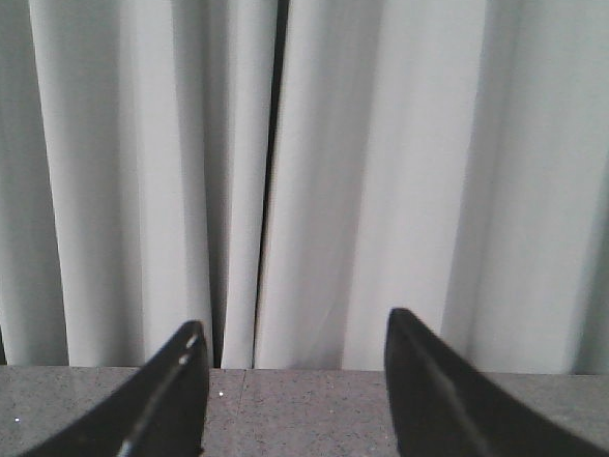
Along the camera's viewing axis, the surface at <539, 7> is 0.558m out.
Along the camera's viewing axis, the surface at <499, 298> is 0.679m out.
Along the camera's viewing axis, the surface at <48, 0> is 0.512m out.
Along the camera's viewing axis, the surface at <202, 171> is 0.587m out.
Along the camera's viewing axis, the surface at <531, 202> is 0.628m out.
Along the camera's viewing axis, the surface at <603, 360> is 0.705m out.
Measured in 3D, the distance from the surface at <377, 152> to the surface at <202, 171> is 0.209m.
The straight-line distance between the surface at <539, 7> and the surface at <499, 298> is 0.352m.
